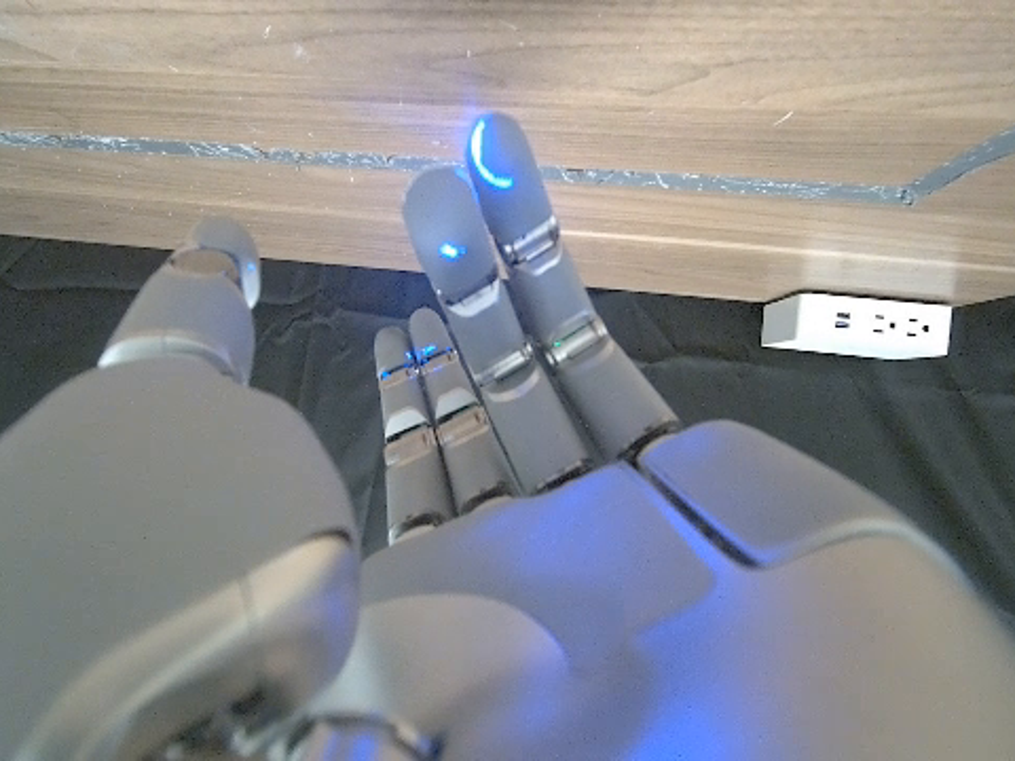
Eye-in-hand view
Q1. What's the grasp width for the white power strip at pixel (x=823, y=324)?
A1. Around 5.2 cm, I'd say.

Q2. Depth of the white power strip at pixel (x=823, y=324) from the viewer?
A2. The white power strip at pixel (x=823, y=324) sits about 45.3 cm away.

